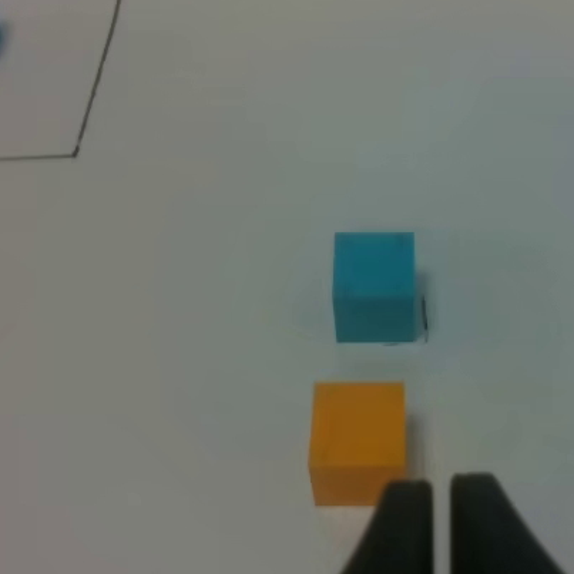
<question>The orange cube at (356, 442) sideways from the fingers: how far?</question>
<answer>The sideways correction needed to align the end effector with the orange cube at (356, 442) is 1.6 cm to the left.</answer>
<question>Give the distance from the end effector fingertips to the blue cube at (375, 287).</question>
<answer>Right now, the blue cube at (375, 287) is 29.9 cm from the gripper tips.</answer>
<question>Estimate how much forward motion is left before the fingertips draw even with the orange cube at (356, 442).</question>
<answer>The fingertips would come level with the orange cube at (356, 442) after a forward move of 21.5 cm.</answer>
